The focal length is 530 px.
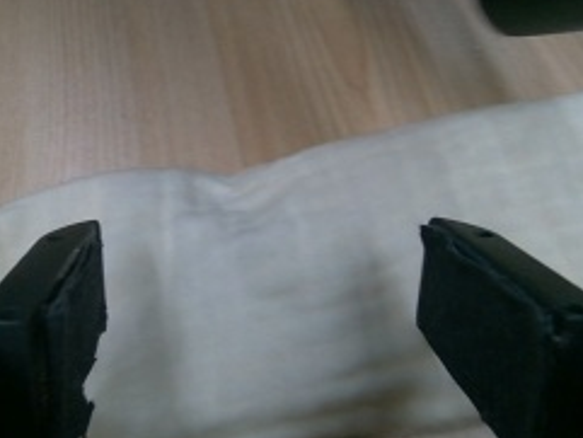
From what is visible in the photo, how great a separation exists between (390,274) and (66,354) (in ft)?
0.272

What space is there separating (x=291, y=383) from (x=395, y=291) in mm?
33

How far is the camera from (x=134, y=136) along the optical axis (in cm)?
14.5

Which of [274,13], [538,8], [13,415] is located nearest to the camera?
[13,415]

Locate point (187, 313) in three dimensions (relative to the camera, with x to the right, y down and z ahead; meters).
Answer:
(-0.025, 0.023, 0.124)

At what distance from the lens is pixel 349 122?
0.496ft

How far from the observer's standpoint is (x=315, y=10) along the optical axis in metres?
0.170

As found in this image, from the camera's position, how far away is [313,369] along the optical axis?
0.120m

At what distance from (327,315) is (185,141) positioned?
6.2 cm

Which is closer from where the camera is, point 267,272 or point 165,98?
point 267,272

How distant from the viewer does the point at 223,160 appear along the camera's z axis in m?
0.143

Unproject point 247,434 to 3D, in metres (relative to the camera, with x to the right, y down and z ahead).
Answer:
(-0.010, 0.046, 0.113)

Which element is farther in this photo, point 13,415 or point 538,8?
point 538,8

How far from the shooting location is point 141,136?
145 mm

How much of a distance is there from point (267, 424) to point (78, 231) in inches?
2.36

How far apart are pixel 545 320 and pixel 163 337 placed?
3.23 inches

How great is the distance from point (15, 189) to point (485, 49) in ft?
0.469

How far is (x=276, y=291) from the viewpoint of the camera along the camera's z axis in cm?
12.8

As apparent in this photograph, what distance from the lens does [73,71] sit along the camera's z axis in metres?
0.154

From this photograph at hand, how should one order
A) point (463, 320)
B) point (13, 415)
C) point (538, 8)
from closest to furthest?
1. point (13, 415)
2. point (463, 320)
3. point (538, 8)

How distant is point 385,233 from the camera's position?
0.134 meters

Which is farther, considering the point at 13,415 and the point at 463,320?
the point at 463,320

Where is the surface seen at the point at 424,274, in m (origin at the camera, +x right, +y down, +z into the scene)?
(0.022, 0.010, 0.095)
